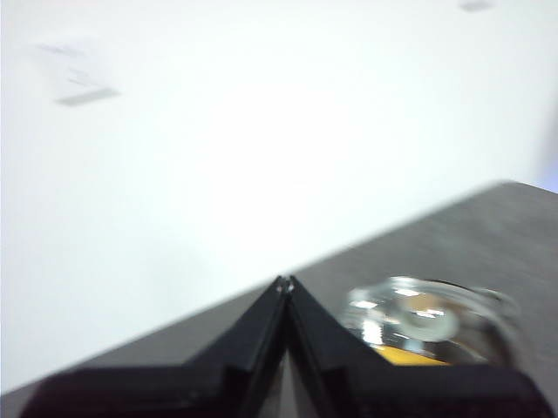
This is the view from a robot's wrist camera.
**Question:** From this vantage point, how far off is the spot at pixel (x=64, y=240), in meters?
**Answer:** About 0.680 m

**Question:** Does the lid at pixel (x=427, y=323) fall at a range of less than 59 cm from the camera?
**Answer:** Yes

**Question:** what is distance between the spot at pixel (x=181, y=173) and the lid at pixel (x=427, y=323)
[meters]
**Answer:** About 0.484 m

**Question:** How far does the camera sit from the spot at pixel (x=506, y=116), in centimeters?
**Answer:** About 108.1 cm

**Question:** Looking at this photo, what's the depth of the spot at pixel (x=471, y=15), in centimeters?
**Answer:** About 89.0 cm

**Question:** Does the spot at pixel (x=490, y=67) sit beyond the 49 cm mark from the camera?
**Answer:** Yes

